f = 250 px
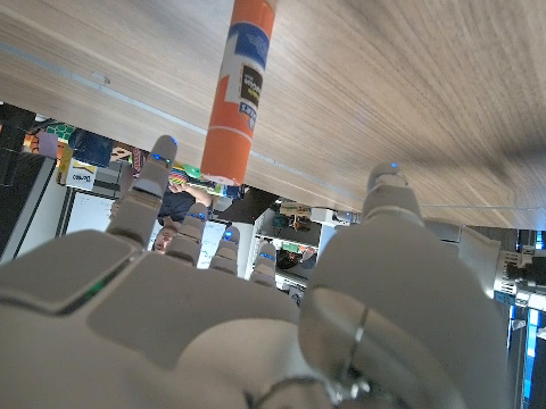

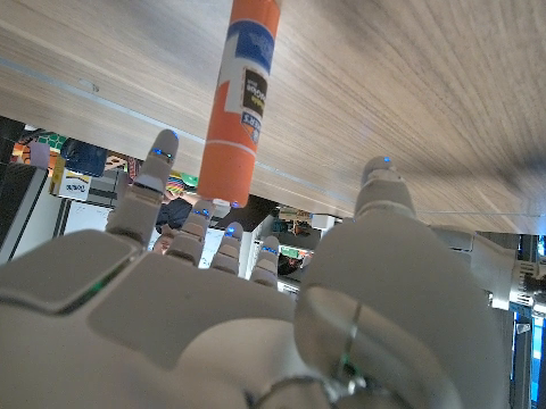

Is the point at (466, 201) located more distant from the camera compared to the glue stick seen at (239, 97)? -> yep
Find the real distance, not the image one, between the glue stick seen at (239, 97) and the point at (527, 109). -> 20.3 cm
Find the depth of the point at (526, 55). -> 13.7 cm
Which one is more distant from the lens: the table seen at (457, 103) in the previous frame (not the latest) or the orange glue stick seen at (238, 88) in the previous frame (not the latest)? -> the table
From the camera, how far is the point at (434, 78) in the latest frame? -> 16.8 cm
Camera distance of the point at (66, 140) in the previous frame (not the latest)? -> 74.5 cm
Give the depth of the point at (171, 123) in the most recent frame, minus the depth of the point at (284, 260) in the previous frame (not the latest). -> -176.4 cm
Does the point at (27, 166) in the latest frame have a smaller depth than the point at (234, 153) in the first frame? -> nope
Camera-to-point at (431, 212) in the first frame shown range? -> 59.7 cm
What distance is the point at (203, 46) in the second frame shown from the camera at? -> 18.6 cm
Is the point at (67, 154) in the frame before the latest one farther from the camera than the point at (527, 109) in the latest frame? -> yep
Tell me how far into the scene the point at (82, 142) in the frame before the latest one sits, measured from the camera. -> 65.9 cm
